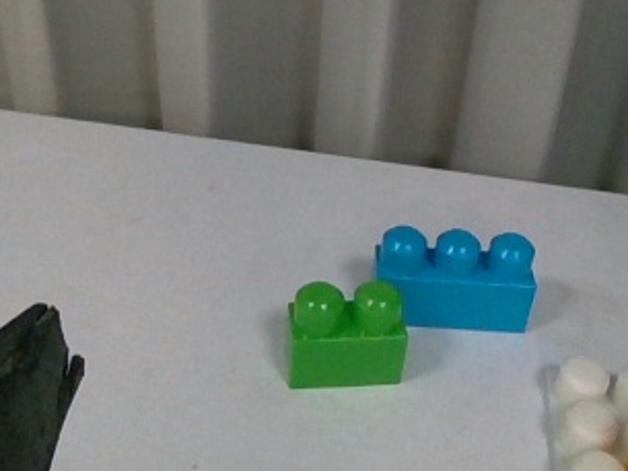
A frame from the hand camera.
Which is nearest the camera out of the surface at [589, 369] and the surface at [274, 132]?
Of the surface at [589, 369] and the surface at [274, 132], the camera is closer to the surface at [589, 369].
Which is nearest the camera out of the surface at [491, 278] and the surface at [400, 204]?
Of the surface at [491, 278] and the surface at [400, 204], the camera is closer to the surface at [491, 278].
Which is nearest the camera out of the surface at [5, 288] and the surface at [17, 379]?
Of the surface at [5, 288] and the surface at [17, 379], the camera is closer to the surface at [17, 379].
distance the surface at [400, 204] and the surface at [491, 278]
The Euclidean distance from the surface at [400, 204] to the surface at [491, 278] measures 15.2 centimetres.
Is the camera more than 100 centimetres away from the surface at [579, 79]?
No.
